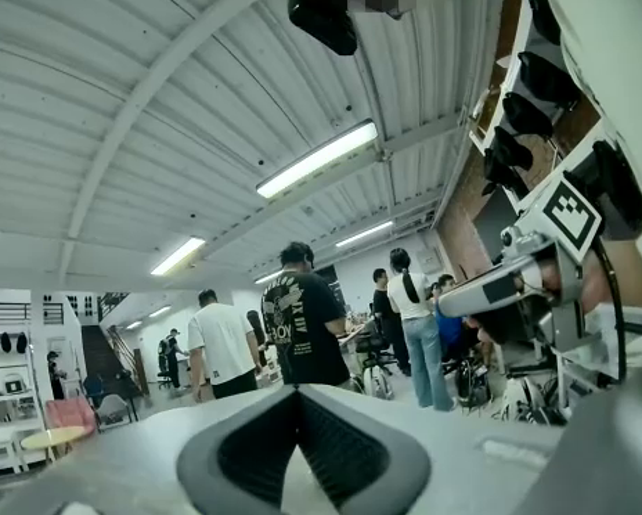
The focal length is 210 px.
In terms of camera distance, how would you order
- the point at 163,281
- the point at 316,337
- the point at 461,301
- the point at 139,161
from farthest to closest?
the point at 163,281 > the point at 139,161 > the point at 316,337 > the point at 461,301

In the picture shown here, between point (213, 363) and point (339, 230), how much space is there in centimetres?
343.1

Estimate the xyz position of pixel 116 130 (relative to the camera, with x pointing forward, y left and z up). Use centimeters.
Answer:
(90.5, 131.7, 90.8)

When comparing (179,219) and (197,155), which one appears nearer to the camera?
(197,155)

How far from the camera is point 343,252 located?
4895 mm

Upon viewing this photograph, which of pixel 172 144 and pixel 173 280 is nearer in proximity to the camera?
pixel 172 144

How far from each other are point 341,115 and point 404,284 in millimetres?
1649

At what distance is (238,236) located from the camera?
2.928m

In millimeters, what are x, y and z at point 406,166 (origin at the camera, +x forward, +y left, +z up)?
(2950, -1266, 1333)

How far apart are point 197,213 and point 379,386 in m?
3.091

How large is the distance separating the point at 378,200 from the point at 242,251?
267.3 centimetres

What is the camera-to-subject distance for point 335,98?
161.9 centimetres

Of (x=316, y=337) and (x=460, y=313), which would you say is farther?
(x=316, y=337)

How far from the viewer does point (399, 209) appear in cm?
399.7

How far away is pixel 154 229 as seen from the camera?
7.502ft

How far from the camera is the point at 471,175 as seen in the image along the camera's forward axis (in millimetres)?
2477

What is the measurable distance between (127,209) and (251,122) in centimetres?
170.4

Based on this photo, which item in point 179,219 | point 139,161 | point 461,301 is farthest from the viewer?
point 179,219

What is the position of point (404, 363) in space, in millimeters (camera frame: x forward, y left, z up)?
(2747, -1241, -1487)

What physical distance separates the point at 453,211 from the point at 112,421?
6270mm

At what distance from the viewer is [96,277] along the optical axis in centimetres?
256.0

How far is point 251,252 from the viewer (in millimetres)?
4037

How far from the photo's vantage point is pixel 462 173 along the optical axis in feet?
8.942
